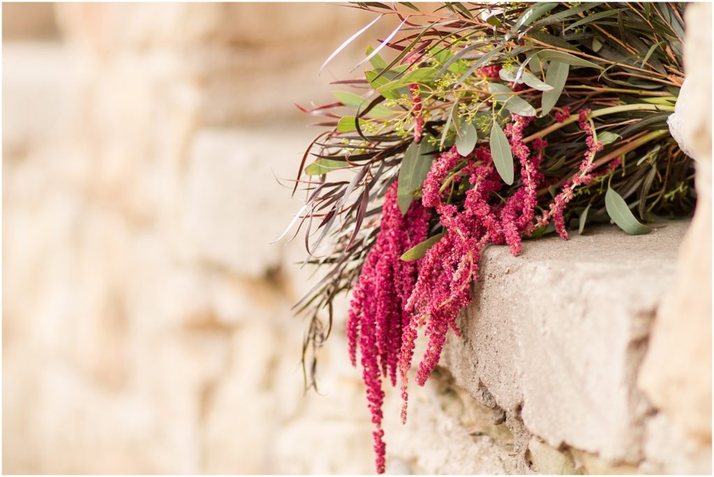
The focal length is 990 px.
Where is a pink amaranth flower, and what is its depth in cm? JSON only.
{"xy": [447, 261], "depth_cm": 89.4}
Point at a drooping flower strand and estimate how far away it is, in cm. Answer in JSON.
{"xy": [573, 181], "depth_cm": 91.8}
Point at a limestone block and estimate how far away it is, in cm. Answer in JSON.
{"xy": [567, 335], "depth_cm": 79.4}
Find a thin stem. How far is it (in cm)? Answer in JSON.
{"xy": [597, 114], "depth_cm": 95.5}
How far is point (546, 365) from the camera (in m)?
0.82
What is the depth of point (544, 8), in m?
0.91
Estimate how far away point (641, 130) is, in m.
0.97
